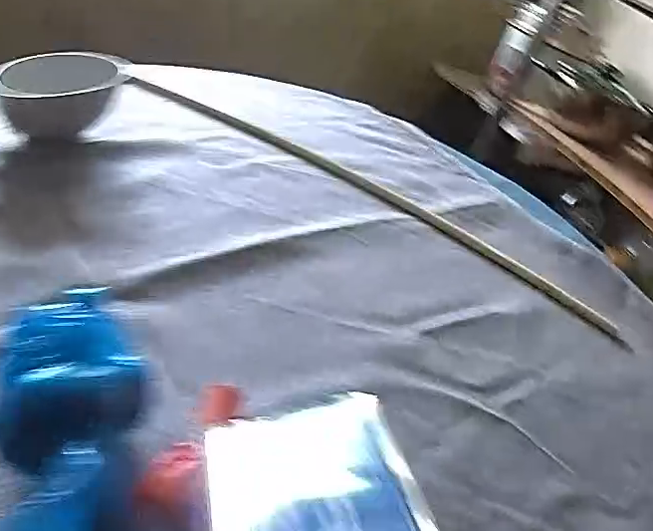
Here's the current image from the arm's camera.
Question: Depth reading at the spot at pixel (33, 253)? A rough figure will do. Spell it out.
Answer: Thirty-five centimetres.

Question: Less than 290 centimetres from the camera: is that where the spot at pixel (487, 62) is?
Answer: Yes.

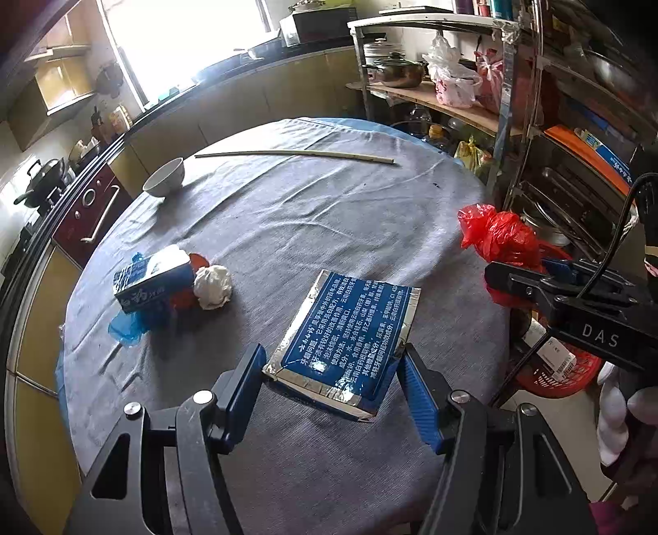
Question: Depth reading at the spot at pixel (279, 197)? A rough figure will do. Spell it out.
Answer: Thirty-six centimetres.

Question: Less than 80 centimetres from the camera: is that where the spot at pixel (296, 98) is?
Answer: No.

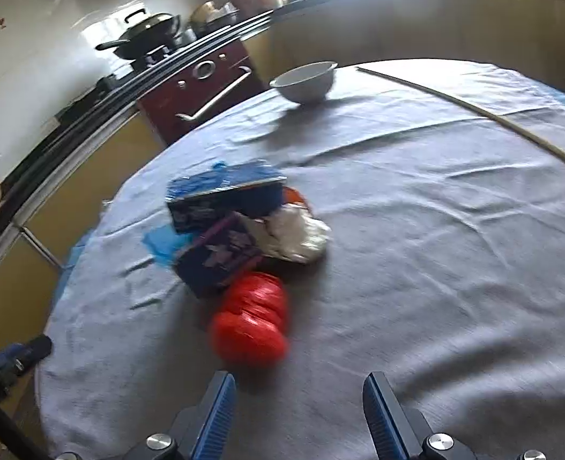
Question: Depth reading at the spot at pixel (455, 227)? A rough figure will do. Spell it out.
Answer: Twenty-four centimetres.

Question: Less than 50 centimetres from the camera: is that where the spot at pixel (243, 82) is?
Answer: No.

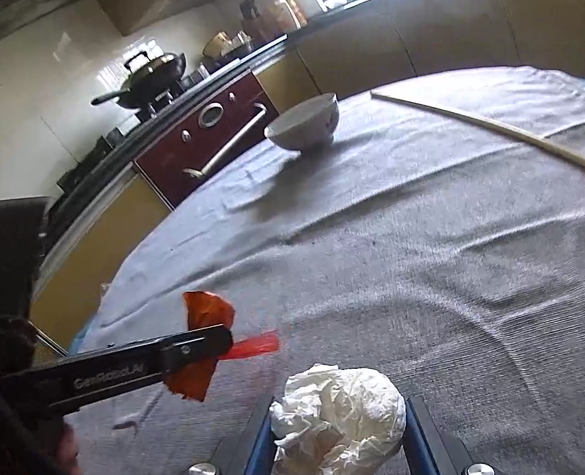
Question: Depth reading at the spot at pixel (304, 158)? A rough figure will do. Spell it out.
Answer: Fifty-one centimetres.

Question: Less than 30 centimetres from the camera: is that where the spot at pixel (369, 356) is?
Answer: Yes.

